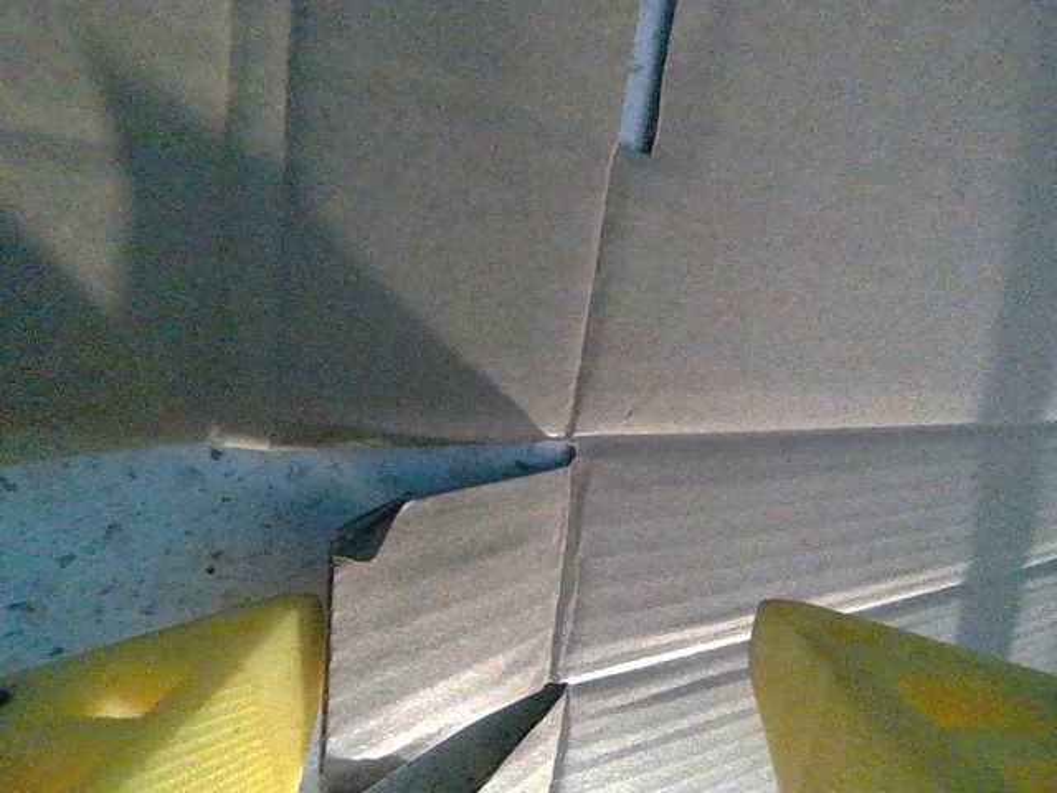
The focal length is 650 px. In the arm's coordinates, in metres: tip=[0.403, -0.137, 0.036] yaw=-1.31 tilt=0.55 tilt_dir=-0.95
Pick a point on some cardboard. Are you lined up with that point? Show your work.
Cardboard: pixel (744, 248)
Spot straight below the gripper: (470, 556)
Offset right in the picture ≈ 0.058 m
Offset up in the picture ≈ 0.052 m
Picture right, in the arm's axes = (cos(yaw), sin(yaw)) = (cos(-1.31), sin(-1.31)) = (0.258, -0.966)
Picture up, in the arm's axes = (-sin(yaw), cos(yaw)) = (0.966, 0.258)
Move = offset right × picture right + offset up × picture up = 0.058 × (0.258, -0.966) + 0.052 × (0.966, 0.258) = (0.065, -0.043) m
New position = tip + move = (0.403, -0.137) + (0.065, -0.043) = (0.468, -0.180) m
Length of the move = √(0.065² + (-0.043)²) = 0.078 m
Lined up (within 0.02 m)? 0.078 ≥ 0.02, so no
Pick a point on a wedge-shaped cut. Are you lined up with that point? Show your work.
Wedge-shaped cut: pixel (446, 471)
Spot straight below the gripper: (470, 556)
Offset right in the picture ≈ -0.004 m
Offset up in the picture ≈ 0.018 m
Picture right, in the arm's axes = (cos(yaw), sin(yaw)) = (cos(-1.31), sin(-1.31)) = (0.258, -0.966)
Picture up, in the arm's axes = (-sin(yaw), cos(yaw)) = (0.966, 0.258)
Move = offset right × picture right + offset up × picture up = -0.004 × (0.258, -0.966) + 0.018 × (0.966, 0.258) = (0.016, 0.009) m
New position = tip + move = (0.403, -0.137) + (0.016, 0.009) = (0.419, -0.128) m
Length of the move = √(0.016² + 0.009²) = 0.018 m
Lined up (within 0.02 m)? 0.018 < 0.02, so yes
